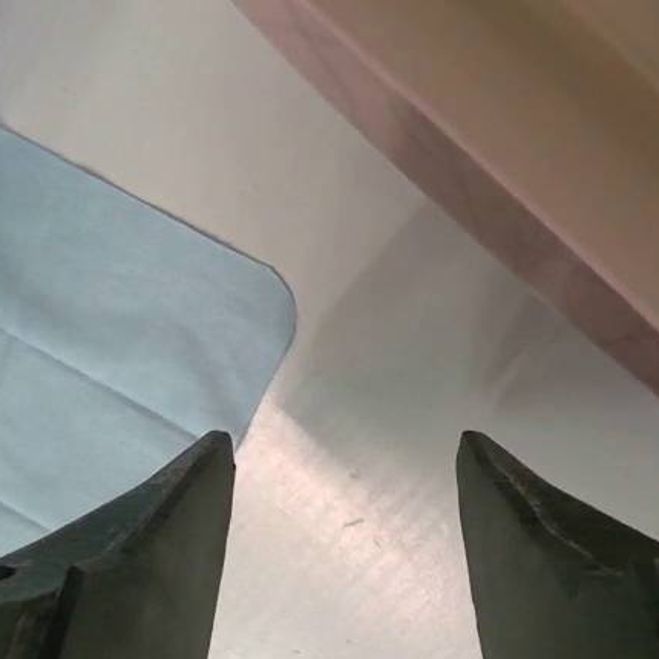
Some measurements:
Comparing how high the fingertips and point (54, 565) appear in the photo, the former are higher.
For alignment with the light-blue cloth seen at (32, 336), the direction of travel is left.
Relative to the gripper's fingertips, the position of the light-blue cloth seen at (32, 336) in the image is higher.
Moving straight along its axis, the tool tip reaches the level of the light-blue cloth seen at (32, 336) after 39 mm.
